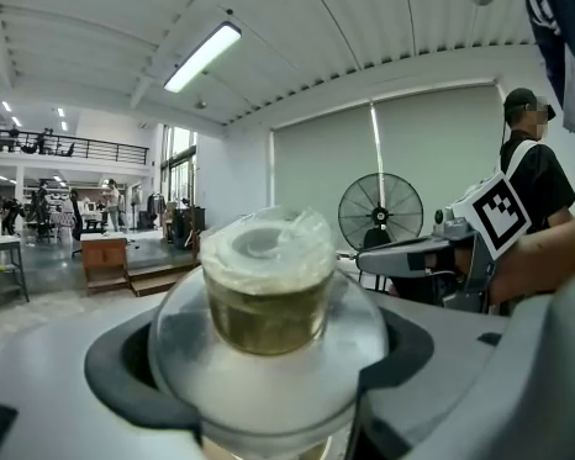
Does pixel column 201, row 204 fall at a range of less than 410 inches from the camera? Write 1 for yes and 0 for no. 1
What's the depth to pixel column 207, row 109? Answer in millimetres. 2689 millimetres.
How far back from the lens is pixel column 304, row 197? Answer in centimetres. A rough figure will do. 298 centimetres.
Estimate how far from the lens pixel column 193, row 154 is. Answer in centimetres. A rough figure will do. 452 centimetres.
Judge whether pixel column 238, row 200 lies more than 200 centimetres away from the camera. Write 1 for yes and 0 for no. 1
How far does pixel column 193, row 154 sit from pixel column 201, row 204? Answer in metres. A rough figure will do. 1.60 metres.
